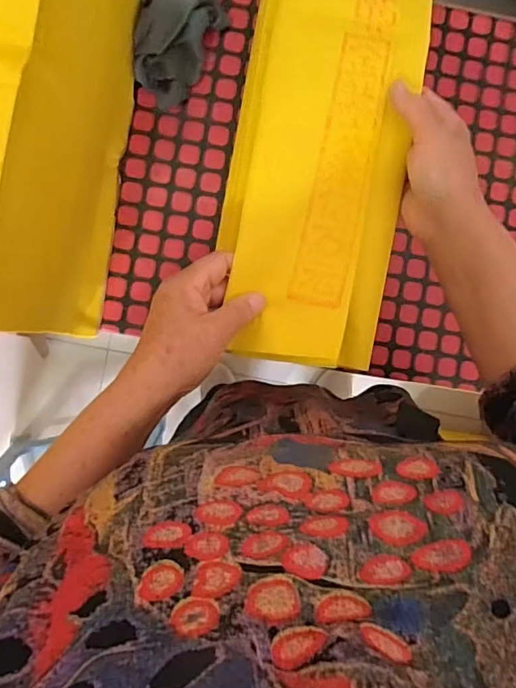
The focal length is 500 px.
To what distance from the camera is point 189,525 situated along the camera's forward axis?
227 mm

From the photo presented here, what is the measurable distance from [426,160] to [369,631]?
0.30 meters

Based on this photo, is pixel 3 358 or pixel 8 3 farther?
pixel 3 358

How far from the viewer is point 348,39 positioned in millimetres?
381

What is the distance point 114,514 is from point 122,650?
71mm

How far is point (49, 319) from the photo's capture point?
0.45 meters

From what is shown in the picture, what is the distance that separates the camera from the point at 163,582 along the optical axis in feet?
0.67

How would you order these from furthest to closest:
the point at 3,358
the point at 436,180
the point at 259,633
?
the point at 3,358 → the point at 436,180 → the point at 259,633

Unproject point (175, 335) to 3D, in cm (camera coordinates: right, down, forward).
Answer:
(-5.6, -0.6, 33.9)

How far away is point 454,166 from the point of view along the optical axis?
13.69 inches

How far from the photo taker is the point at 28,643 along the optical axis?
0.607ft

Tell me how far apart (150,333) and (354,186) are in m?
0.19

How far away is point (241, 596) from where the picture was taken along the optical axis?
0.19 meters

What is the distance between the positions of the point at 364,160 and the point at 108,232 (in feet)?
0.88

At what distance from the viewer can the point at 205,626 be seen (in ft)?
0.61

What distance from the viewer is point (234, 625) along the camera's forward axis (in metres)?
0.18

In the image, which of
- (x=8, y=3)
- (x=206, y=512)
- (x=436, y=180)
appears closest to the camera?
(x=206, y=512)

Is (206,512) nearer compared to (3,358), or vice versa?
(206,512)

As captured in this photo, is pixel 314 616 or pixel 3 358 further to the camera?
pixel 3 358

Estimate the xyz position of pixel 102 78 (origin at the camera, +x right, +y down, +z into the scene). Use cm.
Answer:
(-13.7, -23.4, 42.8)

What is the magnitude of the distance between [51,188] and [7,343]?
1.02 metres

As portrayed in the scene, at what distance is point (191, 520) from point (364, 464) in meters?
0.09

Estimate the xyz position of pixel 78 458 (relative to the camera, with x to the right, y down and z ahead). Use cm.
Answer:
(-11.3, 7.2, 32.1)
